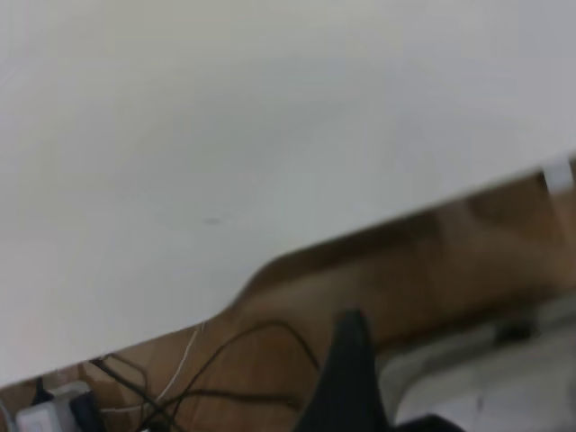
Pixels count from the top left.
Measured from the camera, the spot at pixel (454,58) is 372 mm away.
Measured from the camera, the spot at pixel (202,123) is 351 mm away.
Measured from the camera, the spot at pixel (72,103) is 346 mm away.
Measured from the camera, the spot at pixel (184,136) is 348 mm away.
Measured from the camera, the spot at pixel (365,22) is 375 mm away.
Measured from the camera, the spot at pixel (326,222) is 340 mm away.
